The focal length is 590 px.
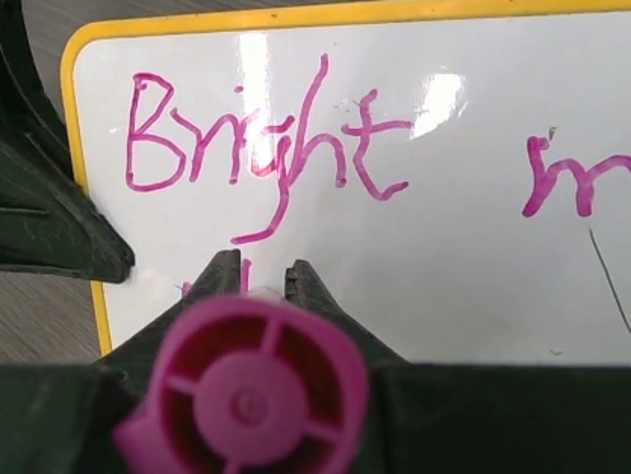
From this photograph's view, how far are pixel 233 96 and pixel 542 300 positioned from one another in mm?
103

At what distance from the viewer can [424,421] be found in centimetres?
3.4

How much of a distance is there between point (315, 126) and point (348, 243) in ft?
0.12

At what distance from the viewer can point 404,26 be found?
151mm

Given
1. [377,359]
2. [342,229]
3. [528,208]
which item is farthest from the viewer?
[342,229]

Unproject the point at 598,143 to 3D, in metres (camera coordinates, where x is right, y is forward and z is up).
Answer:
(0.066, 0.142, 0.022)

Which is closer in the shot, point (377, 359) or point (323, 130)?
point (377, 359)

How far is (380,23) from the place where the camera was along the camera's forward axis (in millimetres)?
153

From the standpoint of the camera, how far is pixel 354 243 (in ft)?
0.57

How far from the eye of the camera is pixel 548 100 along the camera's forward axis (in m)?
0.14

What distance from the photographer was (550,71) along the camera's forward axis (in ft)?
0.46

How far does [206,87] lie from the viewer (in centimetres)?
17.9

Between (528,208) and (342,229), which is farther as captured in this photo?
(342,229)

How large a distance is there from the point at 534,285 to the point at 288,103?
0.08 meters

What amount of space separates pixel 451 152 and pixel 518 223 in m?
0.03

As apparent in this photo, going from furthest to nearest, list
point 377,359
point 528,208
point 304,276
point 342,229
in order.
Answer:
point 342,229 → point 528,208 → point 304,276 → point 377,359

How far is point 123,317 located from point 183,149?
0.08 m

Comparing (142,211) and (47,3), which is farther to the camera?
(47,3)

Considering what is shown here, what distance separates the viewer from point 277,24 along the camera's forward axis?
164 mm

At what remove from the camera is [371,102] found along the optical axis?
16.0 cm

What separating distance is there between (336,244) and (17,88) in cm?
14.1

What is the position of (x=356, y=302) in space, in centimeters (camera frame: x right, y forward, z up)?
(1.2, 18.1, -1.9)

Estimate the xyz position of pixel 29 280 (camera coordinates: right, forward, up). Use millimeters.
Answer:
(-176, 354, -27)
